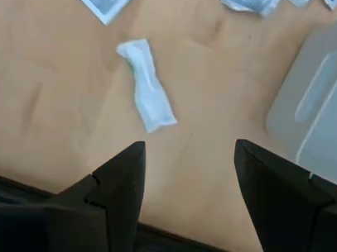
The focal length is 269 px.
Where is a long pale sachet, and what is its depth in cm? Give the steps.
Location: (147, 96)
Opposite edges: (130, 40), (161, 127)
Span in the image = √((161 - 130)² + (127 - 40)²) = 92 px
Actual span ≈ 8.6 cm
Distance from the camera = focal length · actual span / span in the image = 269 · 8.6 / 92 = 25.1 cm
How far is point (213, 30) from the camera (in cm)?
24.4
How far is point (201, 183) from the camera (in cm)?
28.7
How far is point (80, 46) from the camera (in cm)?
24.4
